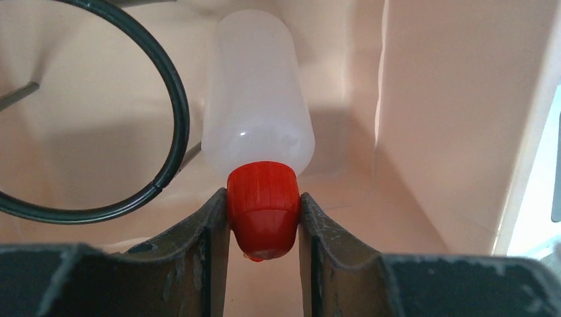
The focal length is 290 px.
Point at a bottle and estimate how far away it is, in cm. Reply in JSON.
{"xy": [258, 133], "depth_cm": 11.9}
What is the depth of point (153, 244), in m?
0.076
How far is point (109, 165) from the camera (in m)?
0.221
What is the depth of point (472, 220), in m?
0.161
